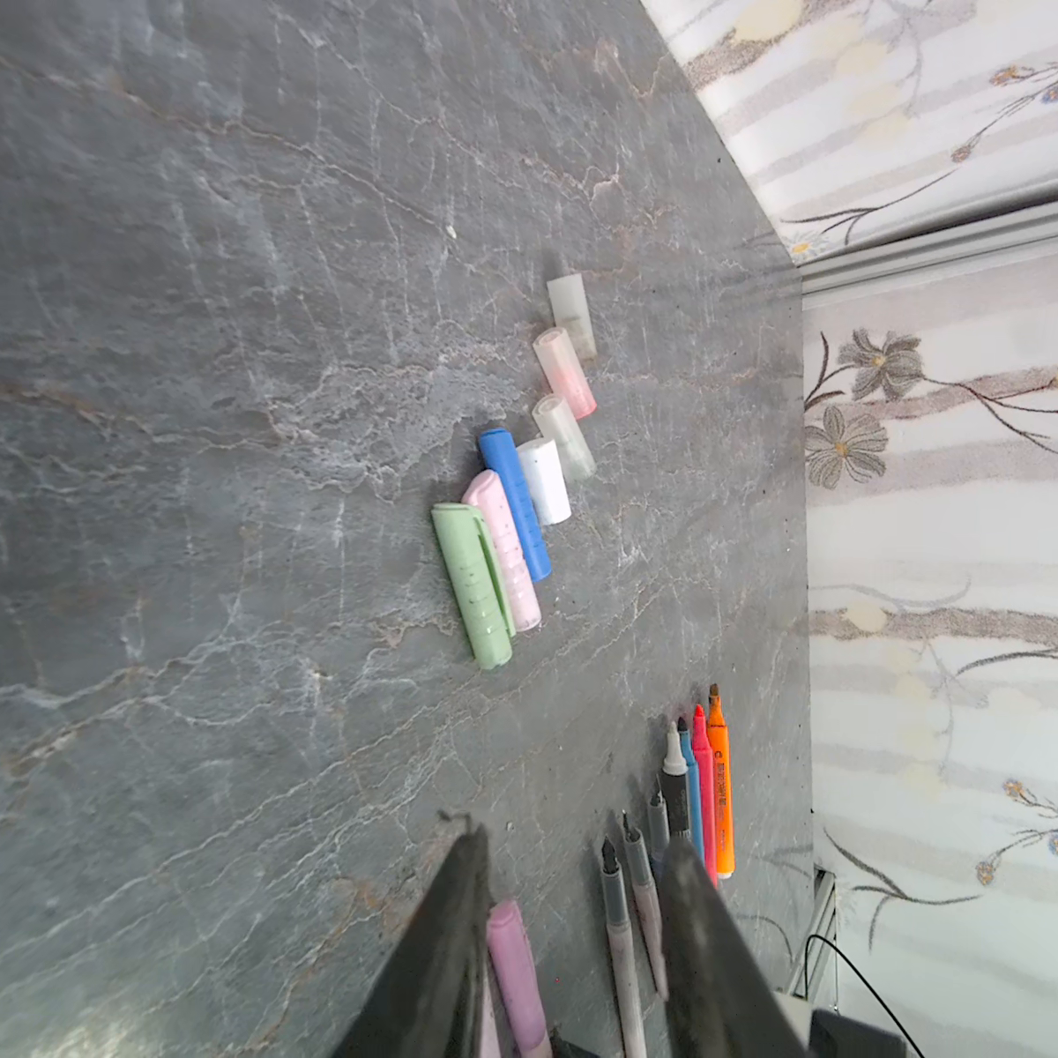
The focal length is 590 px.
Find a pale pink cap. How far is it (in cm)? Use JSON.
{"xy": [507, 548], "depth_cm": 21.6}
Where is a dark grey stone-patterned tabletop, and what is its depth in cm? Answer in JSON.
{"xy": [78, 458], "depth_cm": 11.9}
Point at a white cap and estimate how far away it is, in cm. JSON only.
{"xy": [545, 480], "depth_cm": 23.6}
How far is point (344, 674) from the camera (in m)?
0.169
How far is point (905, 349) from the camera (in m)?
0.727
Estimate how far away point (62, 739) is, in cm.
11.5
